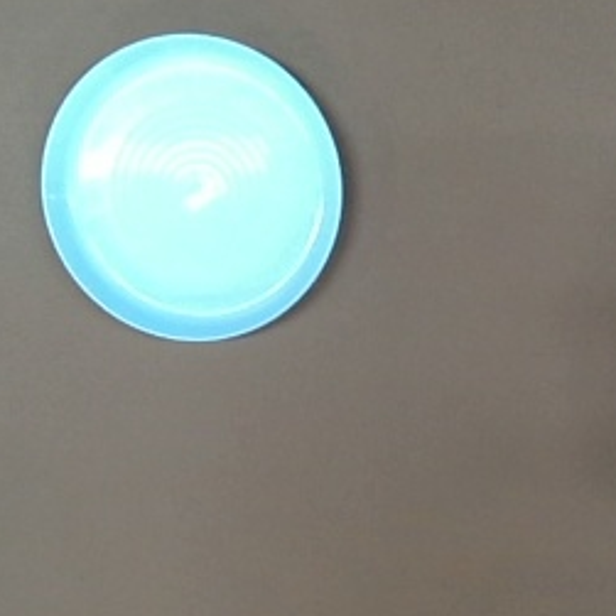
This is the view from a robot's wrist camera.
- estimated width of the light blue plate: 18.5 cm.
